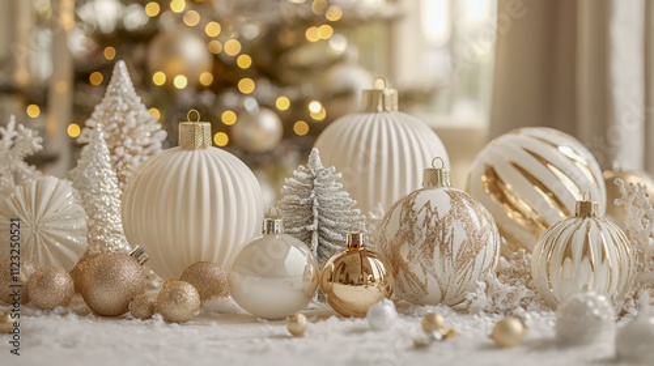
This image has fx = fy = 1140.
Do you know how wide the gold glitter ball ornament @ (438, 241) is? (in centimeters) 8.1 centimeters
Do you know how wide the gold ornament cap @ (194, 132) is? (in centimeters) 2.2 centimeters
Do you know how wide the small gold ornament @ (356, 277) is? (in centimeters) 4.6 centimeters
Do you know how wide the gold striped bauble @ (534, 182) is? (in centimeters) 9.1 centimeters
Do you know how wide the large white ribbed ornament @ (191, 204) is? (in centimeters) 9.7 centimeters
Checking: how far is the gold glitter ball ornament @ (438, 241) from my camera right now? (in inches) 29.9 inches
